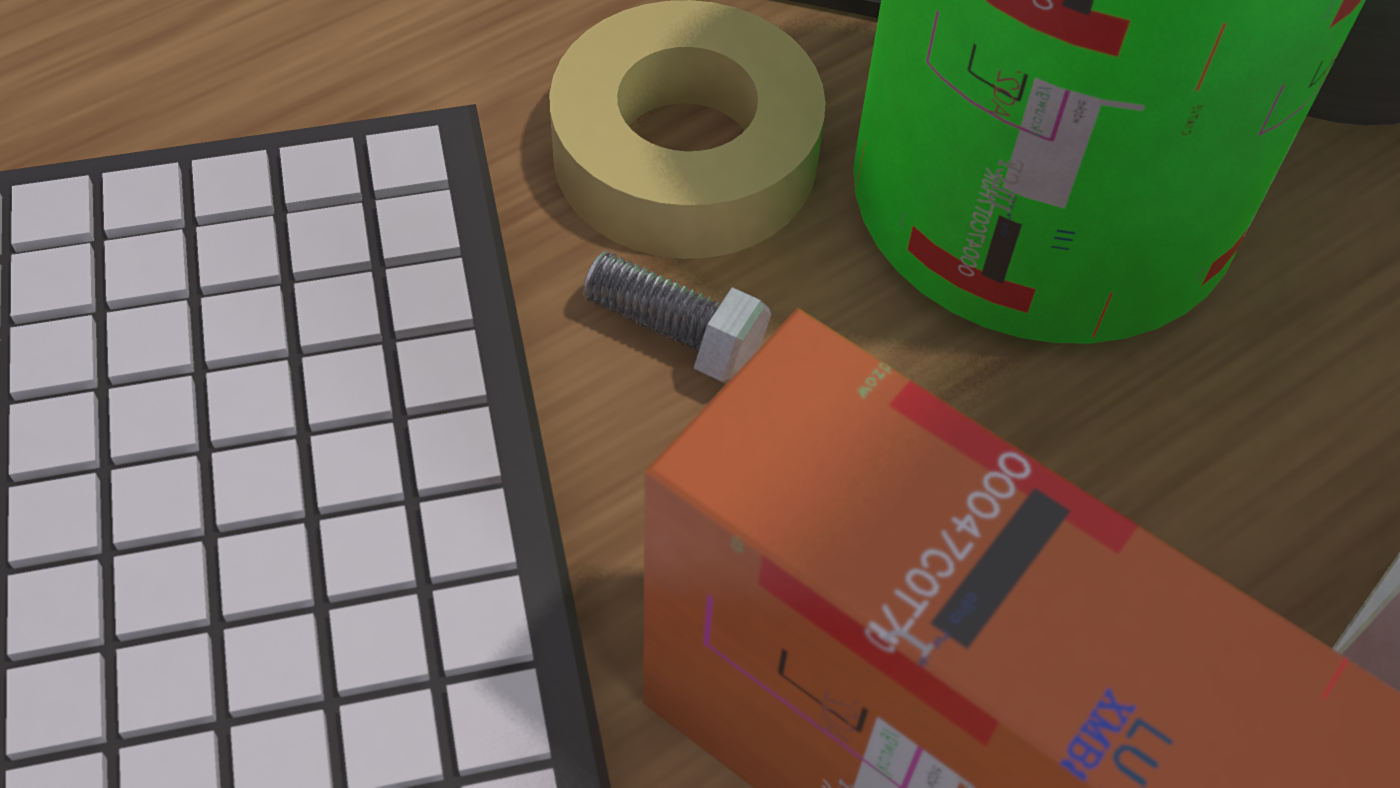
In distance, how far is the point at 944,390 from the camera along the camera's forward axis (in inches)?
13.50

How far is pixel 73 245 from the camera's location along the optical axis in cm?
33.9

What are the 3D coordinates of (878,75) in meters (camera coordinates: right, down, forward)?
(0.037, -0.066, 0.330)

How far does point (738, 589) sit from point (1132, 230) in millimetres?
125

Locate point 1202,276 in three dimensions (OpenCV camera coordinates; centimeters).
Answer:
(10.6, -2.5, 33.6)

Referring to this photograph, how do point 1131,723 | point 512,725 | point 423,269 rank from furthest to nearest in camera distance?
point 423,269, point 512,725, point 1131,723

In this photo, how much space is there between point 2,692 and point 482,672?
0.280ft

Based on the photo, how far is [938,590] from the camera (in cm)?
21.8

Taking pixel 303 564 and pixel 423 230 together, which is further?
pixel 423 230

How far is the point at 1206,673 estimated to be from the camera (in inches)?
8.35

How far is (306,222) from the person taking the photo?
0.34m

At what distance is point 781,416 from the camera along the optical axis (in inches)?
9.13

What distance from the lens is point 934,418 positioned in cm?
23.3

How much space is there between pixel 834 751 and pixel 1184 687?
63 mm

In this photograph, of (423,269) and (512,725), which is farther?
(423,269)

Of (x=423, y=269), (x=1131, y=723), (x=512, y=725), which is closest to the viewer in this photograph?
(x=1131, y=723)

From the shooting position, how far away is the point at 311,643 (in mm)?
289

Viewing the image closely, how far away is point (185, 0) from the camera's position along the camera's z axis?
0.40 metres

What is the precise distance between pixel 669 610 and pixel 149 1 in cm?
23.4

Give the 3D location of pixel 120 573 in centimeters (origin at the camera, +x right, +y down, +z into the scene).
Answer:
(-10.7, 3.3, 29.5)

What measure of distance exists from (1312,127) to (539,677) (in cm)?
23.5

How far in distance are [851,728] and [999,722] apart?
0.127ft

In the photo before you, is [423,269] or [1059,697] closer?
[1059,697]
